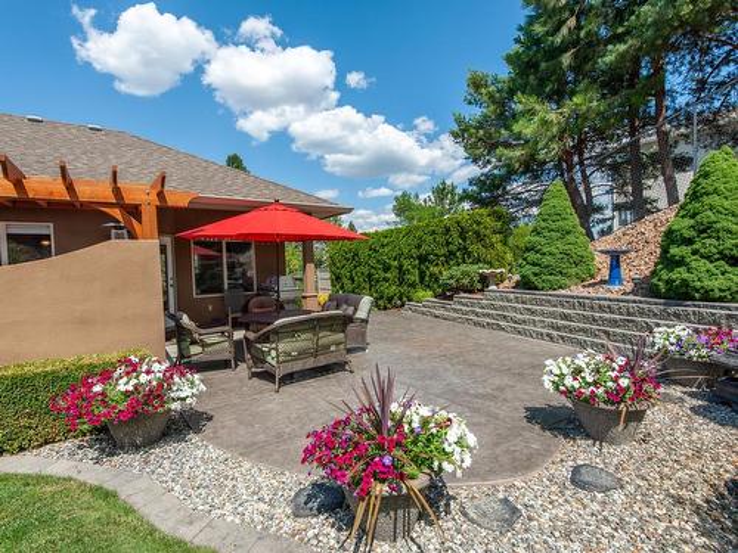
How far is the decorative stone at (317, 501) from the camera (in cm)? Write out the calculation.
Edges: (290, 505), (344, 492)
True size ~ 39.8 cm
Size in the image = sqrt((344 - 290)**2 + (505 - 492)**2) = 56 px
Focal length ~ 380 px
Depth = focal length * true size / size in the image = 380 * 39.8 / 56 = 270.1 cm
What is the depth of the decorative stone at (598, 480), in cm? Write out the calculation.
Edges: (570, 472), (620, 485)
True size ~ 39.5 cm
Size in the image = sqrt((620 - 570)**2 + (485 - 472)**2) = 52 px
Depth = focal length * true size / size in the image = 380 * 39.5 / 52 = 288.7 cm
